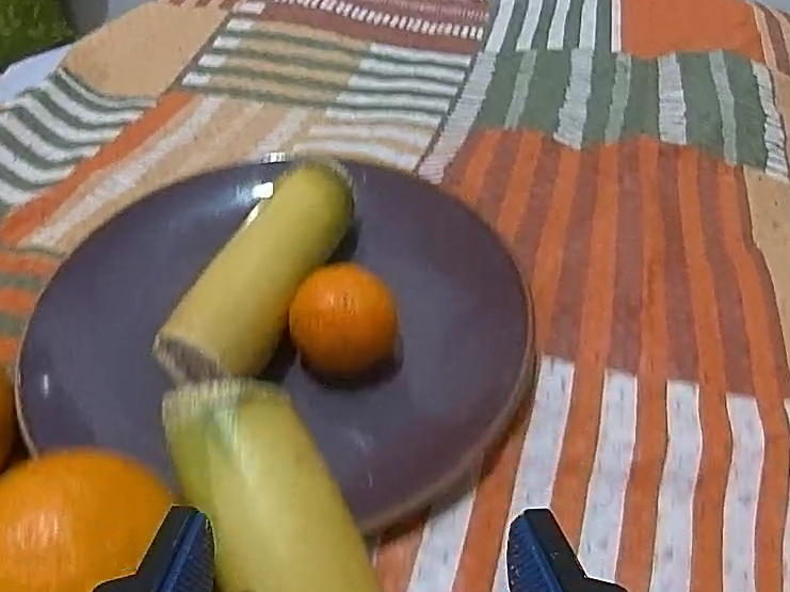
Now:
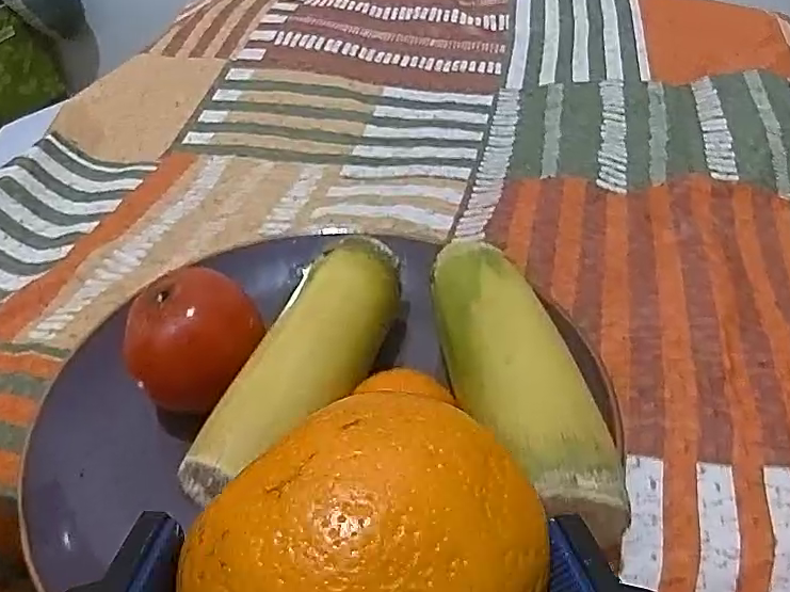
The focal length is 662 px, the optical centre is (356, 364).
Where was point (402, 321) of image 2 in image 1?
[354, 233]
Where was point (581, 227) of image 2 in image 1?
[532, 174]
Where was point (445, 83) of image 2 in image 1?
[428, 44]
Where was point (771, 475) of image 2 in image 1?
[673, 388]
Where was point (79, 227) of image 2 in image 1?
[82, 152]
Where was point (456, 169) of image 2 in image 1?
[428, 117]
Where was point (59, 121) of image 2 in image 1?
[68, 58]
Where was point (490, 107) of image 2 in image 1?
[467, 67]
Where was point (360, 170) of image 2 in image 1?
[341, 114]
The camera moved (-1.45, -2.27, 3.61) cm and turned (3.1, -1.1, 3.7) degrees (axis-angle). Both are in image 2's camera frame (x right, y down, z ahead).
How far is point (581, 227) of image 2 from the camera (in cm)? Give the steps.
In image 1: (532, 174)
Lens distortion: too large to triangulate
Estimated depth ≈ 29.6 cm
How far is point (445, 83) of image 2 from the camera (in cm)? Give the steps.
In image 1: (428, 44)
Lens distortion: too large to triangulate
Estimated depth ≈ 43.5 cm
